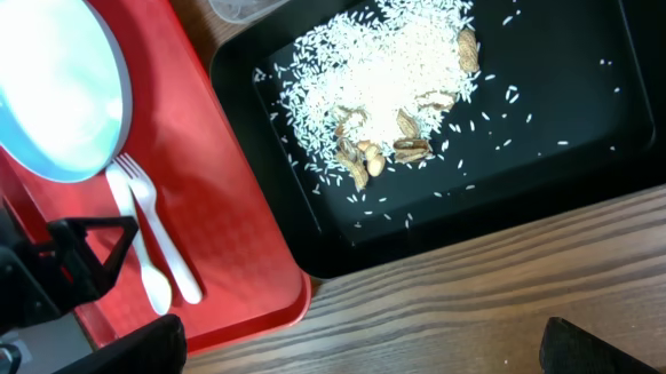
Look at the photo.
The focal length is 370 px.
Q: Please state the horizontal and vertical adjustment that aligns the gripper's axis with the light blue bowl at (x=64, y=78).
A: left: 28.0 cm; up: 3.1 cm
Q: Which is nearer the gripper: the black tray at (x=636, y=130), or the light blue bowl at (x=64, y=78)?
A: the black tray
